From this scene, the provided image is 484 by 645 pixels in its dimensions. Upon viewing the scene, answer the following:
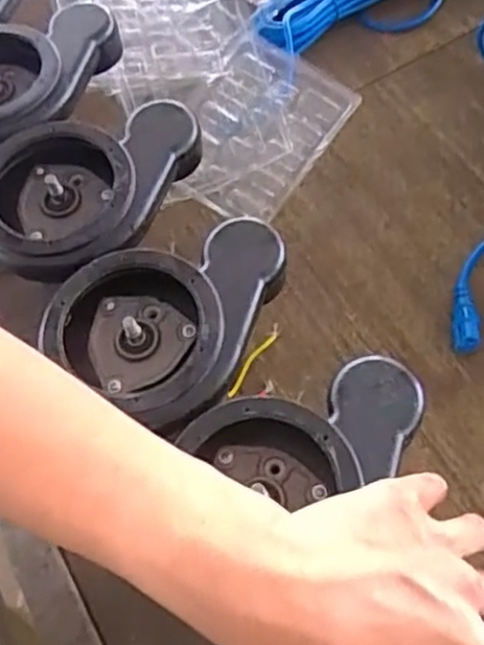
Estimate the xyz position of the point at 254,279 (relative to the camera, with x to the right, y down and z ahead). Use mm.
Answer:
(8, -28, 445)

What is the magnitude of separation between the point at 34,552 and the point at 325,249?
0.364 meters

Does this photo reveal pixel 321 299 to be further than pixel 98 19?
Yes

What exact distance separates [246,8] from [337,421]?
1.600 feet

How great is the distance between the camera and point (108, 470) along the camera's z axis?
255 millimetres

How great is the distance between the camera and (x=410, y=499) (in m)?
0.324

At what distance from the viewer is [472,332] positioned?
0.606m

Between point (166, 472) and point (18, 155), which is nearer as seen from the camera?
point (166, 472)

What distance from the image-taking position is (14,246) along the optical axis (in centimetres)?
46.6

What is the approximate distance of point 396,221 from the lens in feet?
2.223

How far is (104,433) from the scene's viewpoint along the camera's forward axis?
0.867ft

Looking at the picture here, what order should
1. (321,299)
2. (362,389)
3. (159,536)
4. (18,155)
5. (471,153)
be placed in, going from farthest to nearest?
(471,153), (321,299), (18,155), (362,389), (159,536)

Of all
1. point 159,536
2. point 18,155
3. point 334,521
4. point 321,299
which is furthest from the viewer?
point 321,299

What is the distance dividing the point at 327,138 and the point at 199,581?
19.34 inches

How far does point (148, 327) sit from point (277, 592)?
231 mm

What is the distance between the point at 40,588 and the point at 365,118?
1.767ft

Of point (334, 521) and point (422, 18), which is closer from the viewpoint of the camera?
point (334, 521)

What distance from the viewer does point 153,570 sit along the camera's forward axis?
0.849ft

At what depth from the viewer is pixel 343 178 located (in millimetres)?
697

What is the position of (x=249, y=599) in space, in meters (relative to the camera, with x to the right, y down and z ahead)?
(0.003, 0.099, 0.261)

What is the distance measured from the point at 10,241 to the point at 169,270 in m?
0.111

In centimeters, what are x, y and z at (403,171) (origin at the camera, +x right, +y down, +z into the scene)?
(16.5, -15.5, 70.5)

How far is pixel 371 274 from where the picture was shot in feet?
2.154
